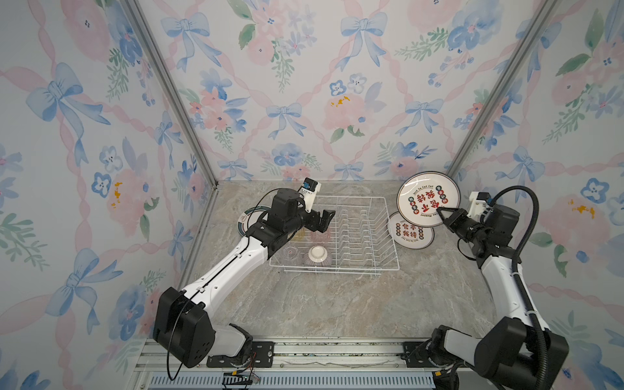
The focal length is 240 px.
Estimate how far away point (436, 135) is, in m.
1.06
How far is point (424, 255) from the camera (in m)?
0.97
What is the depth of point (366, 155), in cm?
114.0
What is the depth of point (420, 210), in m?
0.83
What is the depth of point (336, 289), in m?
0.89
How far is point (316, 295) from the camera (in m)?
0.88
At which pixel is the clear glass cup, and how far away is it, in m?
(290, 252), 0.861 m
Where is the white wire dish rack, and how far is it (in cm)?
(357, 237), 102.5 cm
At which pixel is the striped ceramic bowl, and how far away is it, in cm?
(318, 254), 89.3 cm
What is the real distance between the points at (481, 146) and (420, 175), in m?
0.39
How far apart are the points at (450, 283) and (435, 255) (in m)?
0.12
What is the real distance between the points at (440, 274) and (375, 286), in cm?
25.6
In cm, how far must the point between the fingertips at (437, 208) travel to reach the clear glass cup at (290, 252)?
52.3
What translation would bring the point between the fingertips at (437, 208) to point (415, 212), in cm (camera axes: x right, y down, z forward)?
-6.0, 1.4, 3.6
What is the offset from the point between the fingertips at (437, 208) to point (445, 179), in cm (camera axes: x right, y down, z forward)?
2.5, -9.7, -0.1
